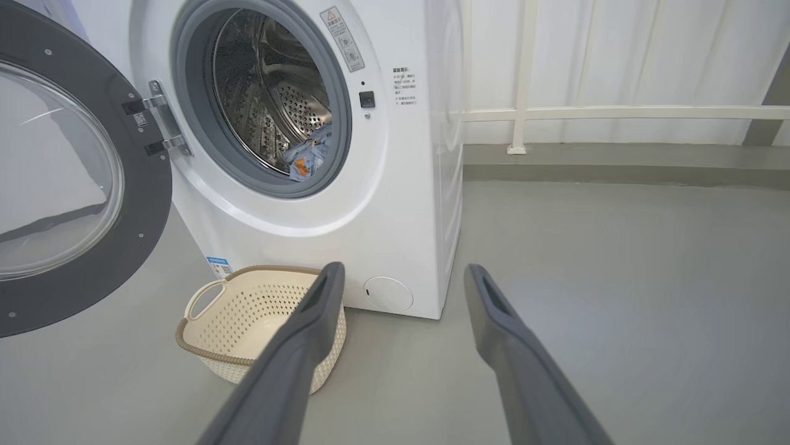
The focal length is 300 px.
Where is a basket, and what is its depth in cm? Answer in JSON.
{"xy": [226, 334], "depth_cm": 62.4}
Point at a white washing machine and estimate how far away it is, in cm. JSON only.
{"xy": [229, 75], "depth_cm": 59.8}
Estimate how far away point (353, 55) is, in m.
0.402
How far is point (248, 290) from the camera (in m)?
0.664
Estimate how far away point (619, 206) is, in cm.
95.5
